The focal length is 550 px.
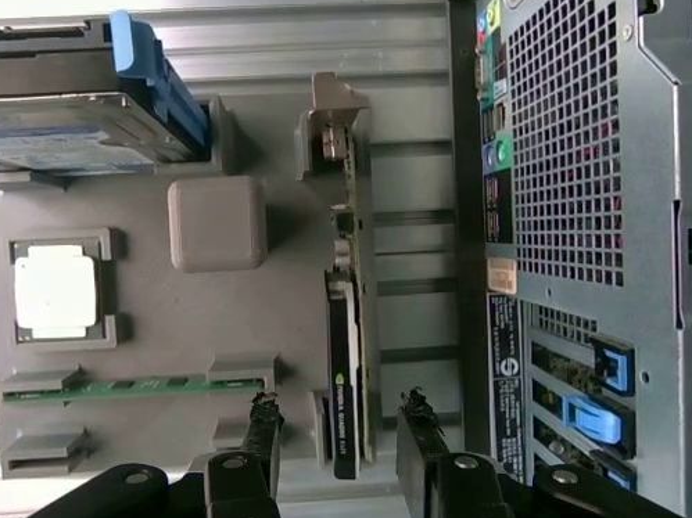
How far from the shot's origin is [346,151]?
229 mm

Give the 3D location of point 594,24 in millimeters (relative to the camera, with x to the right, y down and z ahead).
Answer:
(86, -82, 193)

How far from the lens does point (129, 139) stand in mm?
204

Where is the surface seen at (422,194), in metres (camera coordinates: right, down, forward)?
(0.044, -0.037, 0.317)

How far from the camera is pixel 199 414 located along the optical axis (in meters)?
0.305

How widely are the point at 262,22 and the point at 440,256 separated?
0.168 metres

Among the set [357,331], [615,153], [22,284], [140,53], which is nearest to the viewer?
[140,53]

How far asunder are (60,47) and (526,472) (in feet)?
0.993

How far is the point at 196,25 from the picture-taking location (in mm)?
302

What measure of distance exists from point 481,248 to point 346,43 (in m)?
0.139

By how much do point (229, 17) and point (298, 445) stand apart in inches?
9.72

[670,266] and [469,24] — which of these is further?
[469,24]

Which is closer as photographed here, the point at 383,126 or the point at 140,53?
the point at 140,53

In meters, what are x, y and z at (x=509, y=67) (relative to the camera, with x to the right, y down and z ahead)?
(0.077, -0.091, 0.261)

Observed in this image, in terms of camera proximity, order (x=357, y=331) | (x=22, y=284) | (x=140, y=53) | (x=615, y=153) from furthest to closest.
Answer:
(x=22, y=284) > (x=357, y=331) > (x=615, y=153) > (x=140, y=53)

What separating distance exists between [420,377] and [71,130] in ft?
0.739

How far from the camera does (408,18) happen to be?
31.3cm

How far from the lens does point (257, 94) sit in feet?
0.997

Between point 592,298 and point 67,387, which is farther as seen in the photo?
point 67,387

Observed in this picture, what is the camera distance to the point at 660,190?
15.9 centimetres

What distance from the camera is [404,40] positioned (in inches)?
12.32

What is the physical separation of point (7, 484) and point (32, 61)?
0.874 ft

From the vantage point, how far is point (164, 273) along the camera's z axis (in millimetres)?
300
